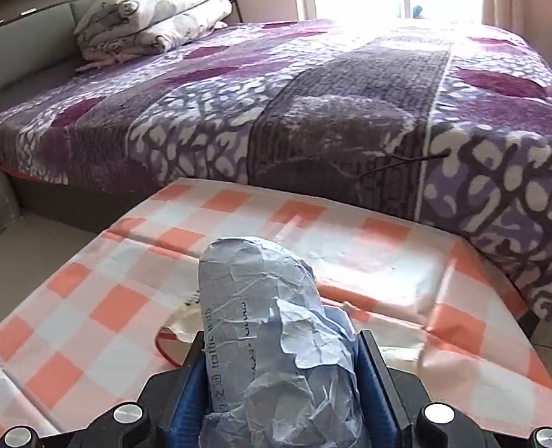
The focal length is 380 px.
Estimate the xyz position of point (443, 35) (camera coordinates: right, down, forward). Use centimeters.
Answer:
(55.6, -64.6, 108.6)

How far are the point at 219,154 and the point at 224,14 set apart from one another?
1632mm

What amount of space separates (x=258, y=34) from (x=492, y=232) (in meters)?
1.410

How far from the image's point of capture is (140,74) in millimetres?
1183

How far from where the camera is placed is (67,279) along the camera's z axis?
450 mm

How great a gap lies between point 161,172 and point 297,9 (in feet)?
7.281

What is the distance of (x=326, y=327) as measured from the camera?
0.104 metres

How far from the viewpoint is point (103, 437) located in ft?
0.208

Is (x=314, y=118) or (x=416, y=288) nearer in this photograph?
(x=416, y=288)

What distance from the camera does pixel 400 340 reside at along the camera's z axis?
30.7 centimetres

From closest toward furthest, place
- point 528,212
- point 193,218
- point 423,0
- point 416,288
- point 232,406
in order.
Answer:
point 232,406
point 416,288
point 528,212
point 193,218
point 423,0

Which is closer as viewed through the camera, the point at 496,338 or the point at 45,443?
the point at 45,443

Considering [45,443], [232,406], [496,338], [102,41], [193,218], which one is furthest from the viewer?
[102,41]

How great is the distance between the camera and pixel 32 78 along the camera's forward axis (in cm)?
146.6

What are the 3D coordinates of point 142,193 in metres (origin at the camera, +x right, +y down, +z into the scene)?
(-0.270, -0.065, 0.739)

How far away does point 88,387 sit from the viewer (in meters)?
0.314

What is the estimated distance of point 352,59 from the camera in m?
0.785

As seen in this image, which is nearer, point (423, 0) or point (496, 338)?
point (496, 338)

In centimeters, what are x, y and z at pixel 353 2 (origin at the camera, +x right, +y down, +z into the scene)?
(51.7, -152.3, 225.9)

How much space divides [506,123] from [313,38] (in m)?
0.884

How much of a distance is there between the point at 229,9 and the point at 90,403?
82.44 inches

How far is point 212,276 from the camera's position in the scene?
0.383 ft

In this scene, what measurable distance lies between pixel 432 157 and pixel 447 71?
1.167 ft
